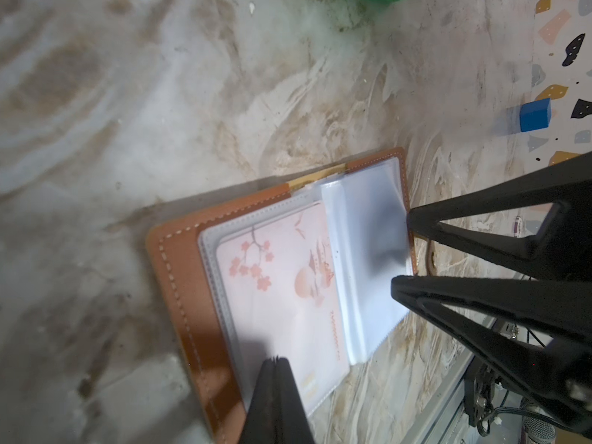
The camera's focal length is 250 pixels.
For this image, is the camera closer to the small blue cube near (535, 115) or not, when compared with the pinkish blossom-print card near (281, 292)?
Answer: no
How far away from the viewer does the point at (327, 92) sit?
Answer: 12.9 cm
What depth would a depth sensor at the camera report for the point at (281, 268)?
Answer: 10.1 cm
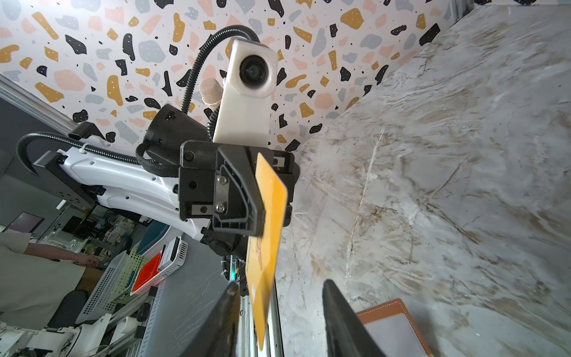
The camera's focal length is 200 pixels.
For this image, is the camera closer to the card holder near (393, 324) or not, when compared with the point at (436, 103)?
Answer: yes
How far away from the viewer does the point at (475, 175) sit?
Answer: 30.5 cm
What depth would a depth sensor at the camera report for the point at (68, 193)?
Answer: 31.3 cm
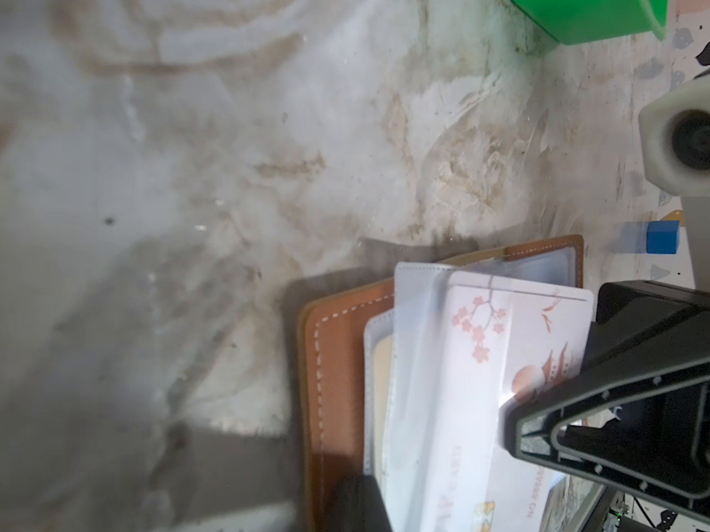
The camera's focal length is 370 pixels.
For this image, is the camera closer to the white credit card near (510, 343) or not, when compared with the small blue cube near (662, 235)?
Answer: yes
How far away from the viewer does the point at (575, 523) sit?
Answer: 29.9 cm
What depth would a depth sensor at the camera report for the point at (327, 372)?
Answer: 8.5 cm
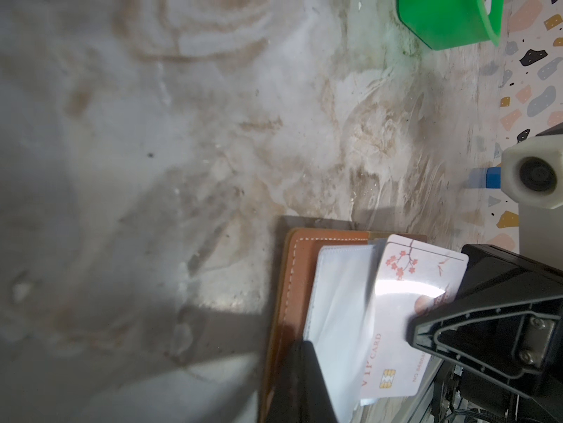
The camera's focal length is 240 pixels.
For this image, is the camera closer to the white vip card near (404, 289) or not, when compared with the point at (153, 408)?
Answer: no
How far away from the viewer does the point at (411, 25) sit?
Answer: 14.7 cm
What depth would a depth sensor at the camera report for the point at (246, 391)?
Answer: 8.7 cm
